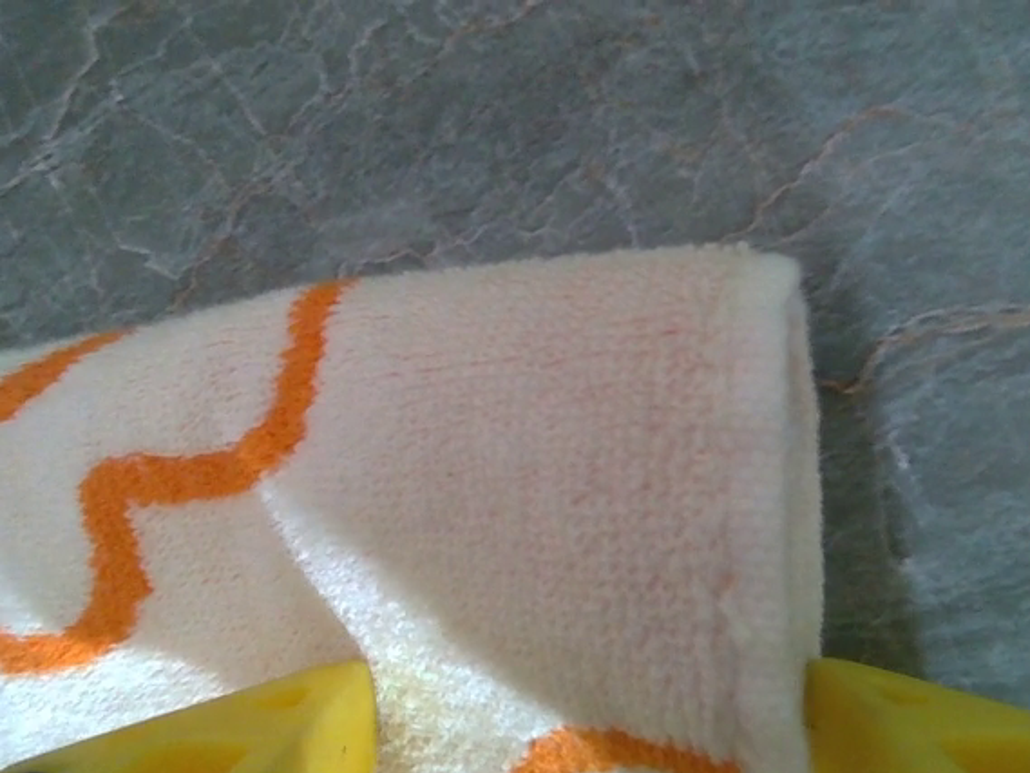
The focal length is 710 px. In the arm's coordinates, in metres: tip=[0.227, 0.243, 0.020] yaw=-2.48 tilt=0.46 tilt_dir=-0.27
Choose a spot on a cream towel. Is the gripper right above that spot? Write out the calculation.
Cream towel: pixel (520, 487)
Spot straight below the gripper: (589, 694)
Offset right in the image ≈ -0.005 m
Offset up in the image ≈ 0.029 m
Image right, in the arm's axes = (cos(yaw), sin(yaw)) = (cos(-2.48), sin(-2.48)) = (-0.789, -0.614)
Image up, in the arm's axes = (-sin(yaw), cos(yaw)) = (0.614, -0.789)
Move = offset right × image right + offset up × image up = -0.005 × (-0.789, -0.614) + 0.029 × (0.614, -0.789) = (0.022, -0.020) m
Goal = tip + move = (0.227, 0.243) + (0.022, -0.020) = (0.249, 0.223) m
Length of the move = √(0.022² + (-0.020)²) = 0.030 m
Lined up (within 0.02 m)? 0.030 ≥ 0.02, so no
